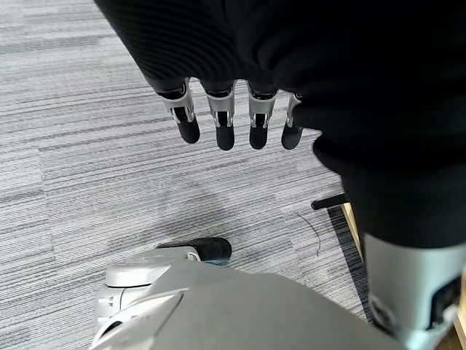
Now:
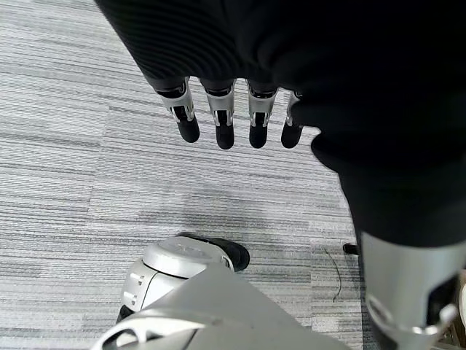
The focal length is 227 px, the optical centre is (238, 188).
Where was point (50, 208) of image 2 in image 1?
[15, 269]
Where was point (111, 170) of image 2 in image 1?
[64, 212]
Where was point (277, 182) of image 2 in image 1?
[235, 168]
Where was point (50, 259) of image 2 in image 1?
[35, 318]
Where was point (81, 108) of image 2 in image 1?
[10, 160]
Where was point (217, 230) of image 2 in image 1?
[192, 232]
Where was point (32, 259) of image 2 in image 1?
[16, 325]
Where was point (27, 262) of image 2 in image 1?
[12, 330]
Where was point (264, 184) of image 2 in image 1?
[222, 173]
